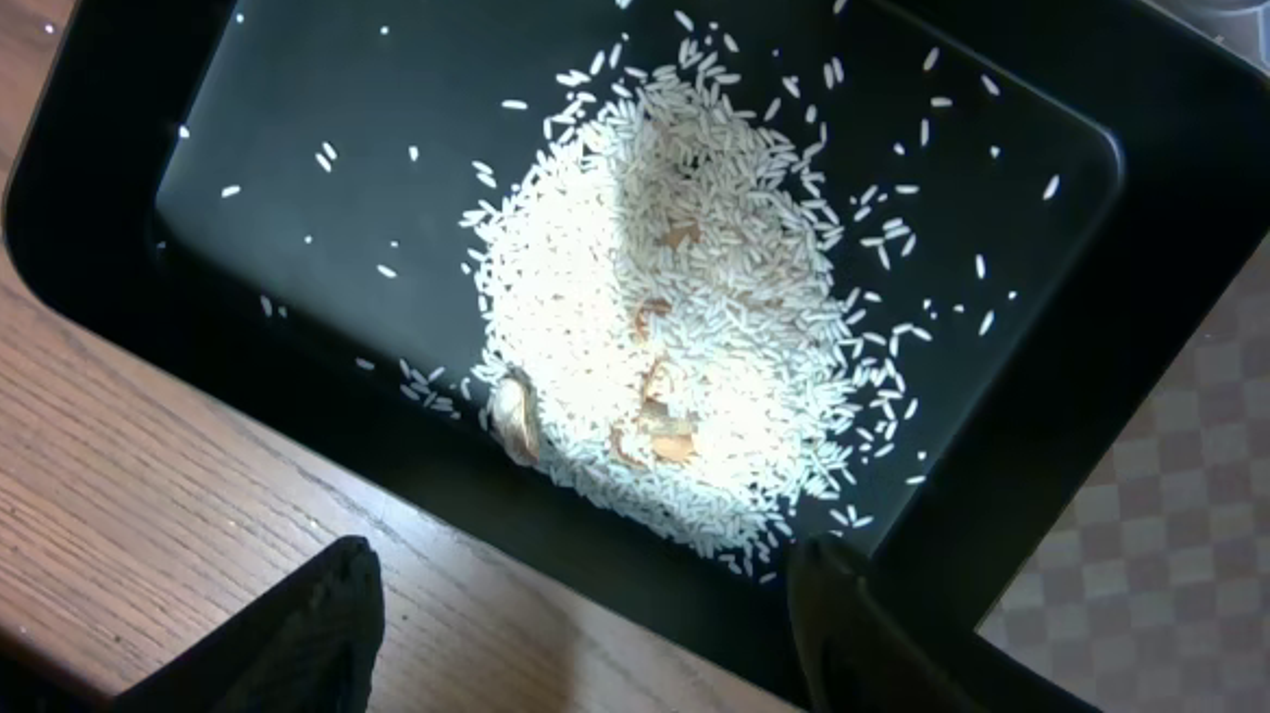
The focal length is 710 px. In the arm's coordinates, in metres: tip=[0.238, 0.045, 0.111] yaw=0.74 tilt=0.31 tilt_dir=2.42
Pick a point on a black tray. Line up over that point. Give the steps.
Black tray: at (1118, 266)
Where the gripper would land: (590, 380)
Gap right in the picture ≈ 0.144 m
Gap up in the picture ≈ 0.036 m
Picture right, in the arm's axes = (cos(yaw), sin(yaw)) = (cos(0.74), sin(0.74)) = (0.738, 0.674)
Picture up, in the arm's axes = (-sin(yaw), cos(yaw)) = (-0.674, 0.738)
Move = gap right × picture right + gap up × picture up = 0.144 × (0.738, 0.674) + 0.036 × (-0.674, 0.738) = (0.082, 0.124) m
Target = tip + move = (0.238, 0.045) + (0.082, 0.124) = (0.320, 0.169) m
Length of the move = √(0.082² + 0.124²) = 0.149 m
Lined up already (within 0.02 m)? 0.149 ≥ 0.02, so no
